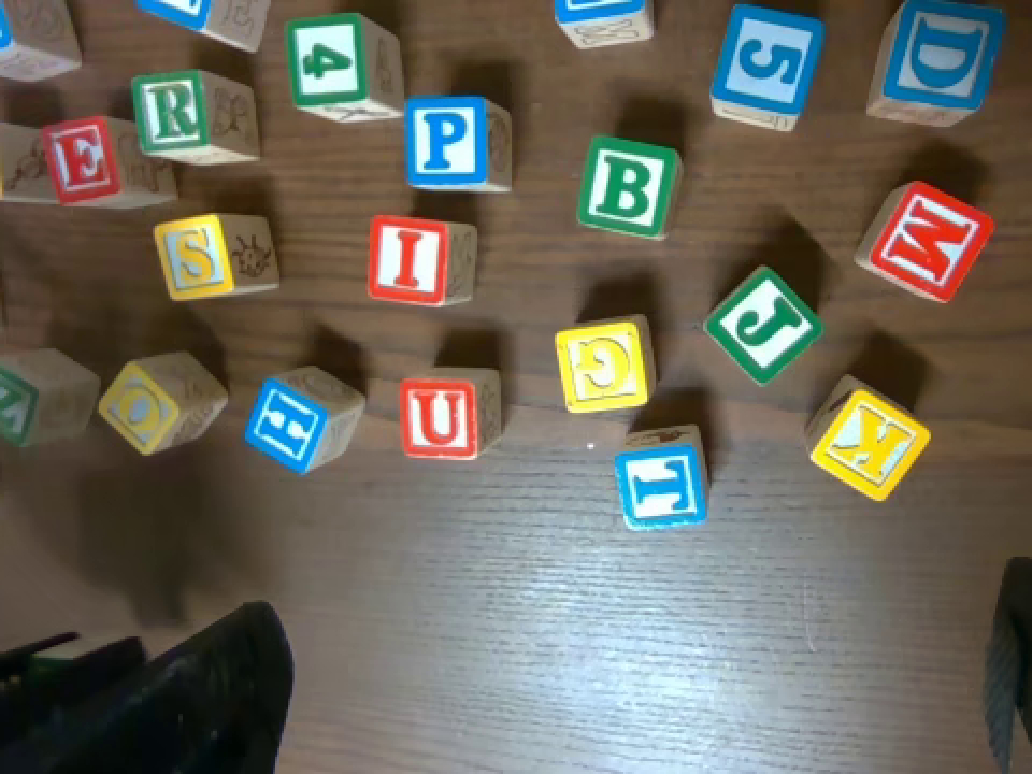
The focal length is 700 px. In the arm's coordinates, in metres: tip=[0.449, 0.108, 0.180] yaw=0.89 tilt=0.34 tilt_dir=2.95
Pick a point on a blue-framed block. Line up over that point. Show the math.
Blue-framed block: pixel (764, 50)
Spot straight below the gripper: (696, 411)
Error right in the image ≈ 0.021 m
Error up in the image ≈ 0.124 m
Image right, in the arm's axes = (cos(yaw), sin(yaw)) = (cos(0.89), sin(0.89)) = (0.629, 0.777)
Image up, in the arm's axes = (-sin(yaw), cos(yaw)) = (-0.777, 0.629)
Move = error right * image right + error up * image up = 0.021 * (0.629, 0.777) + 0.124 * (-0.777, 0.629) = (-0.083, 0.094) m
Goal = tip + move = (0.449, 0.108) + (-0.083, 0.094) = (0.366, 0.202) m
Length of the move = sqrt((-0.083)^2 + 0.094^2) = 0.125 m
Lined up before the move (within 0.02 m)? 0.125 >= 0.02, so no
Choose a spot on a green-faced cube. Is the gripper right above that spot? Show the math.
Green-faced cube: pixel (631, 185)
Spot straight below the gripper: (696, 411)
Error right in the image ≈ -0.022 m
Error up in the image ≈ 0.083 m
Image right, in the arm's axes = (cos(yaw), sin(yaw)) = (cos(0.89), sin(0.89)) = (0.629, 0.777)
Image up, in the arm's axes = (-sin(yaw), cos(yaw)) = (-0.777, 0.629)
Move = error right * image right + error up * image up = -0.022 * (0.629, 0.777) + 0.083 * (-0.777, 0.629) = (-0.078, 0.035) m
Goal = tip + move = (0.449, 0.108) + (-0.078, 0.035) = (0.371, 0.143) m
Length of the move = sqrt((-0.078)^2 + 0.035^2) = 0.085 m
Lined up (within 0.02 m)? 0.085 >= 0.02, so no
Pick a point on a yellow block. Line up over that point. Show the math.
Yellow block: pixel (873, 441)
Spot straight below the gripper: (696, 411)
Error right in the image ≈ 0.062 m
Error up in the image ≈ -0.003 m
Image right, in the arm's axes = (cos(yaw), sin(yaw)) = (cos(0.89), sin(0.89)) = (0.629, 0.777)
Image up, in the arm's axes = (-sin(yaw), cos(yaw)) = (-0.777, 0.629)
Move = error right * image right + error up * image up = 0.062 * (0.629, 0.777) + (-0.003) * (-0.777, 0.629) = (0.041, 0.046) m
Goal = tip + move = (0.449, 0.108) + (0.041, 0.046) = (0.490, 0.154) m
Length of the move = sqrt(0.041^2 + 0.046^2) = 0.062 m
Lined up before the move (within 0.02 m)? 0.062 >= 0.02, so no
